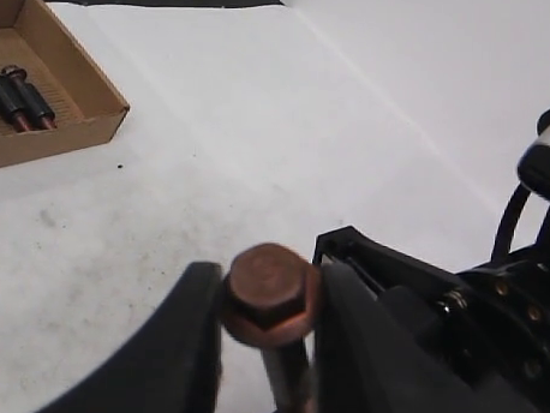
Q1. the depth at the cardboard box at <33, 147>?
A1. The camera is 42.0 cm from the cardboard box at <33, 147>.

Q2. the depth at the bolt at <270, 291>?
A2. The camera is 10.2 cm from the bolt at <270, 291>.

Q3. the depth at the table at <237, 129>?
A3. The camera is 60.0 cm from the table at <237, 129>.

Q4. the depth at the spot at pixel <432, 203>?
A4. The camera is 70.1 cm from the spot at pixel <432, 203>.

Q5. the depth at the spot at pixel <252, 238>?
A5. The camera is 50.3 cm from the spot at pixel <252, 238>.

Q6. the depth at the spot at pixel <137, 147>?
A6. The camera is 50.5 cm from the spot at pixel <137, 147>.

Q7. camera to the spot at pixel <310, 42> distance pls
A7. 84.3 cm from the camera.

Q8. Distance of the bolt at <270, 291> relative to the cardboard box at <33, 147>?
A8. Close to 36.5 cm.

